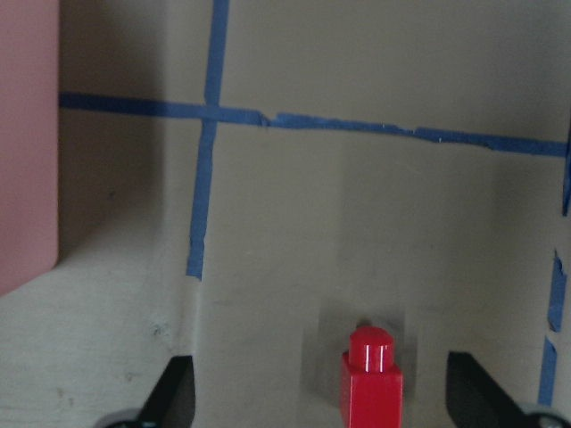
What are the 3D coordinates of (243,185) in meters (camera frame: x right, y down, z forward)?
(-0.028, -0.018, 0.265)

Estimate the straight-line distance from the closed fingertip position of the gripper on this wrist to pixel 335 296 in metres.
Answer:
0.112

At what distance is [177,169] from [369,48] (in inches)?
5.70

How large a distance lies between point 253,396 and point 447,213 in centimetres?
17.4

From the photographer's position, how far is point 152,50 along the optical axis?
0.260 m

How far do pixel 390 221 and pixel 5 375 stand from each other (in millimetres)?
266

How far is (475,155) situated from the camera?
0.270 meters

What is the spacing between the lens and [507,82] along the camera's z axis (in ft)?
0.885

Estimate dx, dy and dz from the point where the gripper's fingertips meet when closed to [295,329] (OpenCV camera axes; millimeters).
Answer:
(-6, 17, 110)

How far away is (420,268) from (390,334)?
48mm

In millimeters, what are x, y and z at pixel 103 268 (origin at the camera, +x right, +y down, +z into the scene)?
(-117, 35, 264)

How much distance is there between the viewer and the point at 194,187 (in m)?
0.264

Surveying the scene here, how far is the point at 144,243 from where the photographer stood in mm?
264

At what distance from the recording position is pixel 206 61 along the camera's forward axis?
262 millimetres

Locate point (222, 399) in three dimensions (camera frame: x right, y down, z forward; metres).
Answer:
(-0.042, 0.120, 0.270)

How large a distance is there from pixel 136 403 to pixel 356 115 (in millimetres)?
234

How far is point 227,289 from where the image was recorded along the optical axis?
0.877ft

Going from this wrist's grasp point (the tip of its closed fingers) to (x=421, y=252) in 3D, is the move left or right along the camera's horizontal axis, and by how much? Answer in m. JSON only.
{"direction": "right", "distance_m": 0.076}

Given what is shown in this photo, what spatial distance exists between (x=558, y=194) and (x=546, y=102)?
61 mm

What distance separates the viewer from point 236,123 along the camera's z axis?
26.4cm

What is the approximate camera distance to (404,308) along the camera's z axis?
10.71 inches

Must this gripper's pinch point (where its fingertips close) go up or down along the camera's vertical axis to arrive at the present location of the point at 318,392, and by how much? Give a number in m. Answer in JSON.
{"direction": "down", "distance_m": 0.060}
